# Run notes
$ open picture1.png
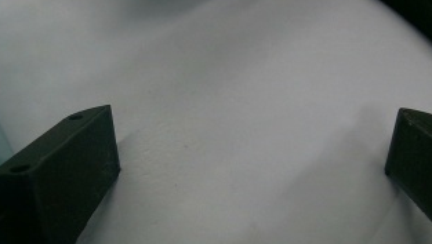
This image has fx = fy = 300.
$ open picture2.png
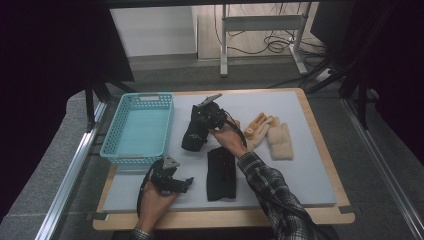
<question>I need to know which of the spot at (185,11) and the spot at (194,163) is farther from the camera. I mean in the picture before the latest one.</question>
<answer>the spot at (185,11)</answer>
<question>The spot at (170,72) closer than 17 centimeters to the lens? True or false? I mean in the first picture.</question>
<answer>true</answer>
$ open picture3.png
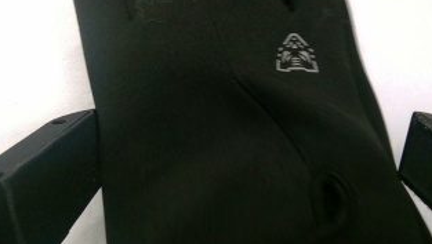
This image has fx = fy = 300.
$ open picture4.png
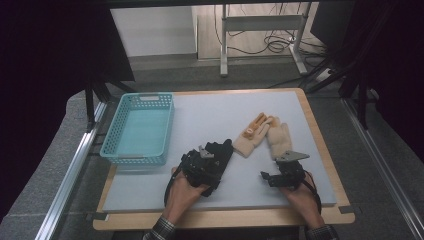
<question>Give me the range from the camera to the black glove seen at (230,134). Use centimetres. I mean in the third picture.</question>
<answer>9.5 centimeters</answer>
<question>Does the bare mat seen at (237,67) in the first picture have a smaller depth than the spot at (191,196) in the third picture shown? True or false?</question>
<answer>false</answer>
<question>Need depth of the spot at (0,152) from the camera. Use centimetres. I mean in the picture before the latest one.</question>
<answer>12.4 centimeters</answer>
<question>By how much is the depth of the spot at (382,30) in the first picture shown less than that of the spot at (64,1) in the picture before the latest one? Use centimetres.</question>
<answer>2.7 centimeters</answer>
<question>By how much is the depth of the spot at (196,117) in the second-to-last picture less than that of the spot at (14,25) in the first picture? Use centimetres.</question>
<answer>3.1 centimeters</answer>
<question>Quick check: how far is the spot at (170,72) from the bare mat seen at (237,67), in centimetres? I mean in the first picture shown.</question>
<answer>2.6 centimeters</answer>
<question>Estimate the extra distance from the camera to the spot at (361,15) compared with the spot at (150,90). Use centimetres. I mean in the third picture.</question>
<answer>4.0 centimeters</answer>
